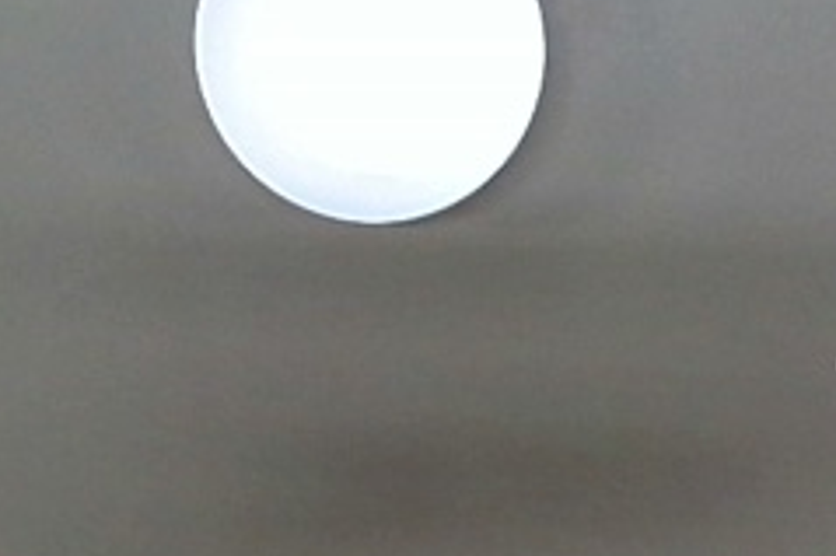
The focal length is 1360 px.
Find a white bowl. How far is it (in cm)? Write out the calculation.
Pixel: (372, 40)
Edges: (197, 45), (543, 45)
Size in pixels = 543 - 197 = 346 px
True size ≈ 12.0 cm
Depth = focal length * true size / size in pixels = 1360 * 12.0 / 346 = 47.2 cm
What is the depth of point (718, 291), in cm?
52.5
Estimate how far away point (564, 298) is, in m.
0.53
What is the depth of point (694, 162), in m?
0.52
